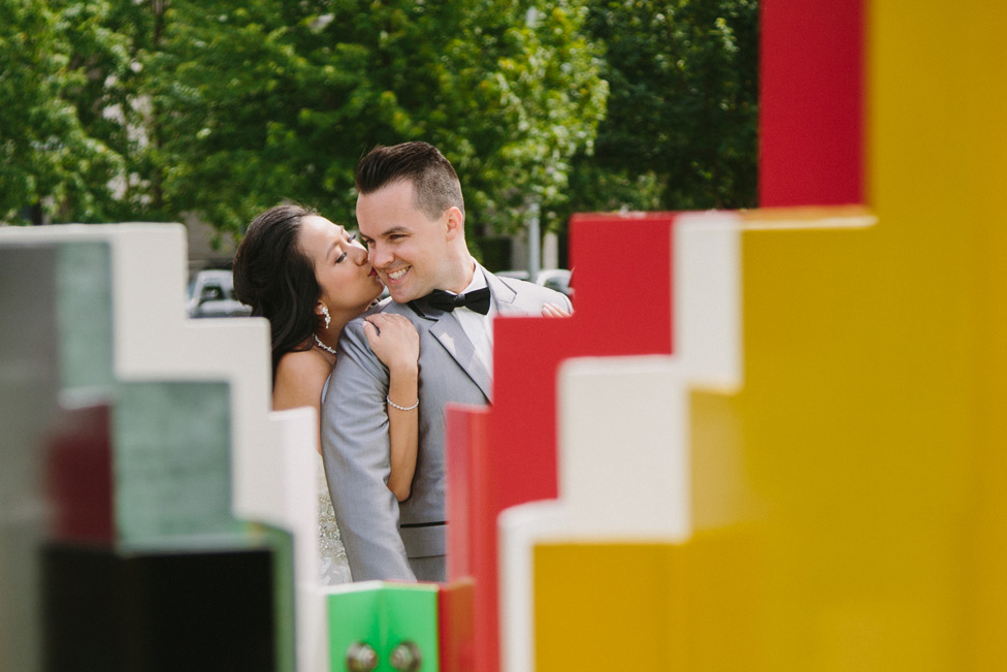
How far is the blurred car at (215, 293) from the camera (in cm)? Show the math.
Endpoints: (187, 308), (251, 308)
Real size ≈ 29.4 cm
Size in the image = 251 - 187 = 64 px
Focal length ≈ 6020 px
Depth = focal length · real size / size in the image = 6020 · 29.4 / 64 = 2765.4 cm
